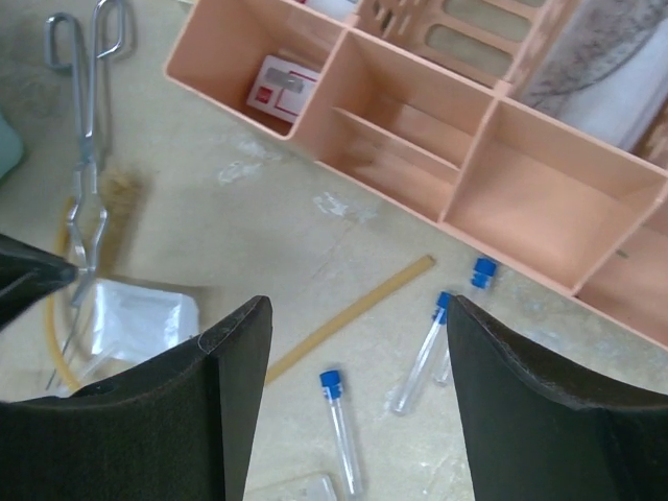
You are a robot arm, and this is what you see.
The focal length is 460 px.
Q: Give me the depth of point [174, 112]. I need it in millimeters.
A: 346 mm
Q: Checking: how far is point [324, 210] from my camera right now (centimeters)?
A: 31.1 cm
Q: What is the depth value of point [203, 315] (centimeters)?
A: 33.3 cm
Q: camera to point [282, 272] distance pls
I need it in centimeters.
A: 31.7 cm
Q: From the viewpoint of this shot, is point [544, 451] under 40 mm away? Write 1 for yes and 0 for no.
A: 0
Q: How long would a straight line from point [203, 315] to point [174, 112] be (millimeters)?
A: 152 mm
